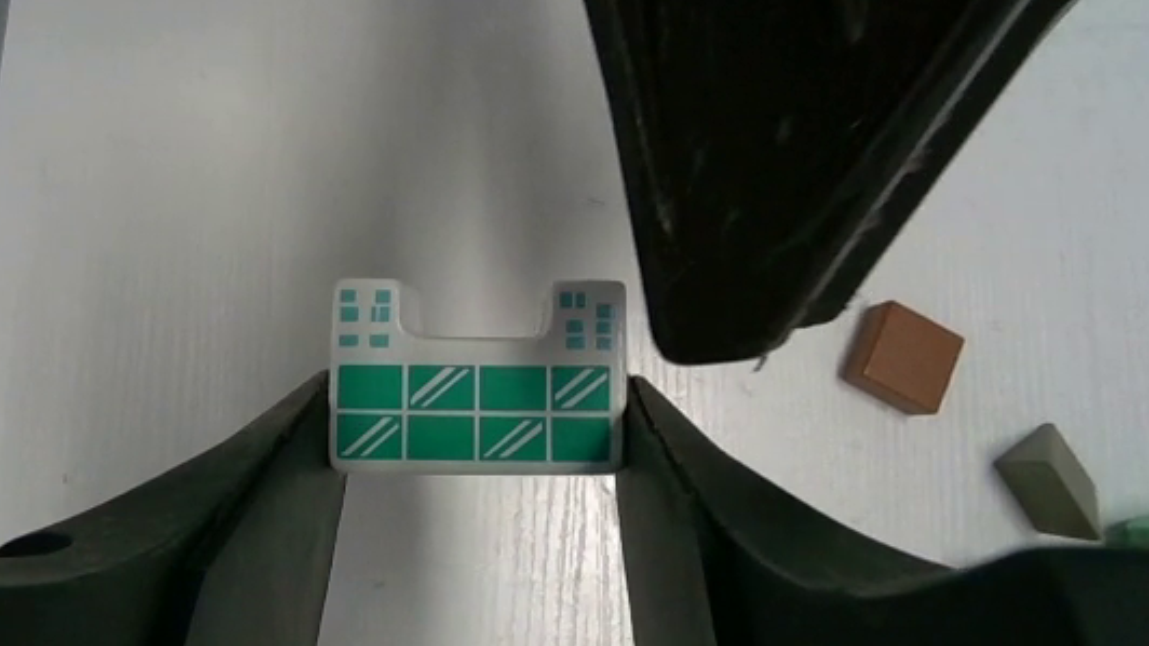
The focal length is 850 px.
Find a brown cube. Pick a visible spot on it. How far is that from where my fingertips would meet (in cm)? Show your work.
Where the fingertips would meet: pixel (483, 394), depth ≈ 14.9 cm
Brown cube: pixel (903, 357), depth ≈ 28.3 cm
Ahead = object depth - fingertip depth = 28.3 - 14.9 = 13.4 cm
Right of the fingertips ≈ 13.5 cm
Down from the fingertips ≈ 0.3 cm
Straight-line distance = √(ahead² + right² + down²) = √(13.4² + 13.5² + 0.3²) = 19.0 cm
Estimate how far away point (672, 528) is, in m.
0.090
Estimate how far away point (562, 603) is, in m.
0.269
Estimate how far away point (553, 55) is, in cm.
30.4
